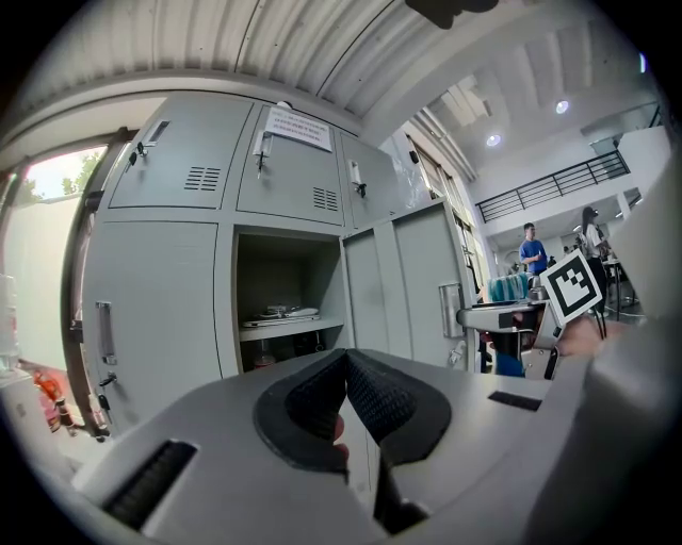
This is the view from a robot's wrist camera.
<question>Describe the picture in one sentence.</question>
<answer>A gripper is held in front of grey metal lockers, one of them open with items on a shelf inside, while people stand in the bright room in the background.</answer>
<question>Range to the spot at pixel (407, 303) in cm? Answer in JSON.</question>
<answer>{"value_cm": 28.1}</answer>
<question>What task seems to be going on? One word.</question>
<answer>Opening</answer>
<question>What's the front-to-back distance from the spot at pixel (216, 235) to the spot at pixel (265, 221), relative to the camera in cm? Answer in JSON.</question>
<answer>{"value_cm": 5.5}</answer>
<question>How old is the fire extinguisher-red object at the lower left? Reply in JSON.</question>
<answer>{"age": null, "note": "can't tell from the photo"}</answer>
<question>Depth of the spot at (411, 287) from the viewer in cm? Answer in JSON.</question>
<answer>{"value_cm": 27.9}</answer>
